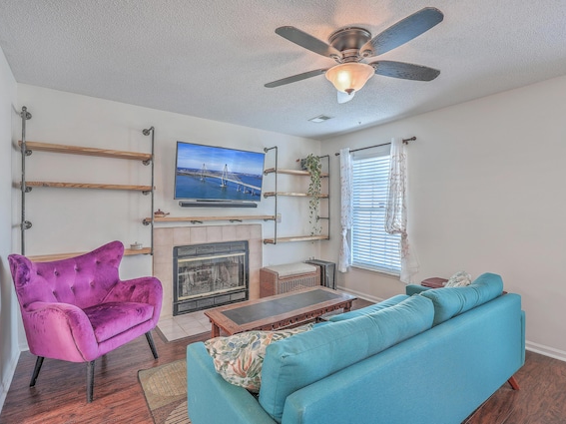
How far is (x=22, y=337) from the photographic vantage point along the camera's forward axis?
2879 millimetres

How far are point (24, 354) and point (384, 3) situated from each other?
13.0 feet

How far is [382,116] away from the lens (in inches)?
146

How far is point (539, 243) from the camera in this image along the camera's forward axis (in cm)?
273

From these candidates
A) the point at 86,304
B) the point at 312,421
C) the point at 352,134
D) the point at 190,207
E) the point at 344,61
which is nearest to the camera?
the point at 312,421

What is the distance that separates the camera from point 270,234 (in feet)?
14.9

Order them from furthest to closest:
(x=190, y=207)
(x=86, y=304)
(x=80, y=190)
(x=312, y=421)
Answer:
(x=190, y=207), (x=80, y=190), (x=86, y=304), (x=312, y=421)

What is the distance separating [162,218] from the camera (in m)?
3.51

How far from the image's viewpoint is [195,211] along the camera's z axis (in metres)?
3.89

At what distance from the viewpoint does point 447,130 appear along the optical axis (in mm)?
3391

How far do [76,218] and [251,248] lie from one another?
81.2 inches

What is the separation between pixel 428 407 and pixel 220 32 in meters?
2.43

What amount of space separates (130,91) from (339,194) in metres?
3.04

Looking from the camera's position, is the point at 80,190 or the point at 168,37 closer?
the point at 168,37

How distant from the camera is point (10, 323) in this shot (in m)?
2.55

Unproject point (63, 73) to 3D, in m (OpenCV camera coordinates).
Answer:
(-1.88, -1.19, 2.65)

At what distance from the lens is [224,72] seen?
257 cm

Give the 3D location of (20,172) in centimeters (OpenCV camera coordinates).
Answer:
(-242, -37, 286)

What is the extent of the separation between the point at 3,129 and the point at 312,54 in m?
2.34

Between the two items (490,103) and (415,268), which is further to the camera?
(415,268)

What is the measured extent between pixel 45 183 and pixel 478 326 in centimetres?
362

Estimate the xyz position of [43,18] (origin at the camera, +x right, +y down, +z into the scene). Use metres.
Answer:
(-1.46, -1.18, 1.89)

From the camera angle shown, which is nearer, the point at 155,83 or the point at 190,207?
the point at 155,83
